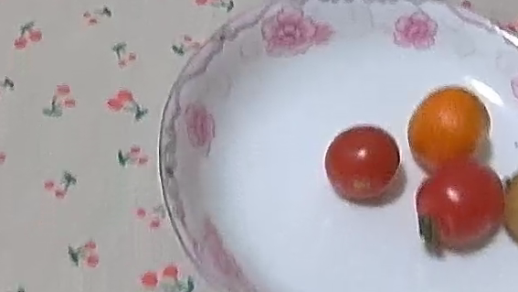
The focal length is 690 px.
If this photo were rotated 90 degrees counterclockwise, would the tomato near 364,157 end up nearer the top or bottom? Top
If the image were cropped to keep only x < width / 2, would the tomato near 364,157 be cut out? Yes
